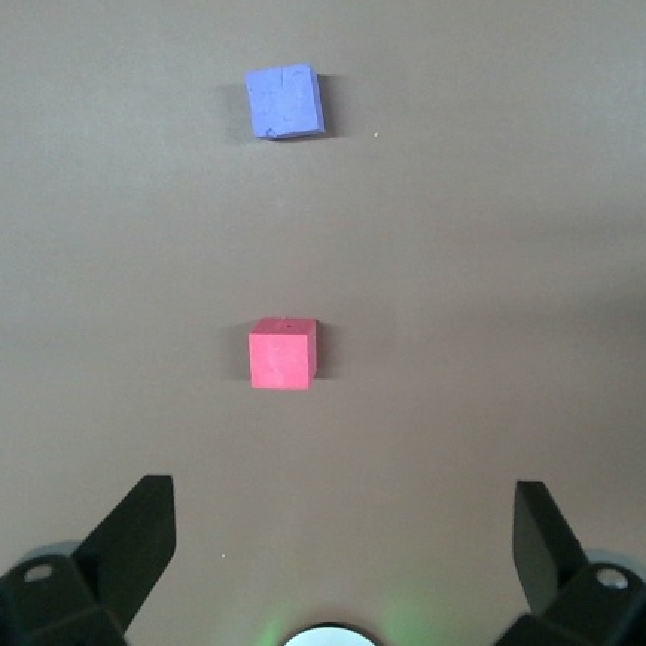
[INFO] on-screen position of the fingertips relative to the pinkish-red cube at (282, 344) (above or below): below
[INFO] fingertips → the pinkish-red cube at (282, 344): 42 centimeters
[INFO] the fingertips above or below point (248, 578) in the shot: above
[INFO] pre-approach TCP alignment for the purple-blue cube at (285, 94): 8 centimeters to the left and 21 centimeters up
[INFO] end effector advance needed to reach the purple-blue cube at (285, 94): 38 centimeters
